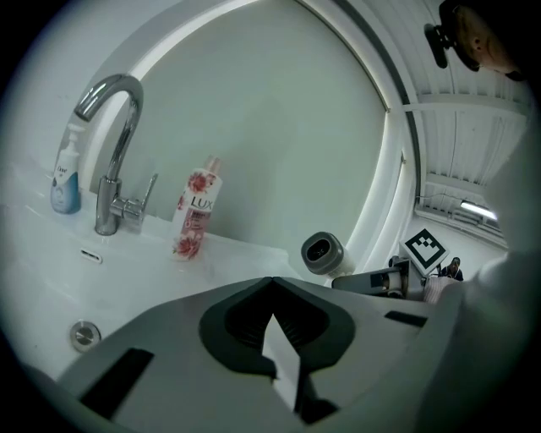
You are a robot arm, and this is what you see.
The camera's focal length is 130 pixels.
**Give the depth of the spot at pixel (328, 176) relative to the camera. Reply in plain English.**
Measured from the camera, the spot at pixel (328, 176) is 62.0 cm away.

**Give the depth of the spot at pixel (248, 139) relative to the camera. Reply in plain English.**
Measured from the camera, the spot at pixel (248, 139) is 40.2 cm away.

**Give the depth of the spot at pixel (303, 184) relative to the camera. Reply in plain English.**
Measured from the camera, the spot at pixel (303, 184) is 55.6 cm away.

**Give the depth of the spot at pixel (314, 211) relative to the camera. Reply in plain English.**
Measured from the camera, the spot at pixel (314, 211) is 63.1 cm away.

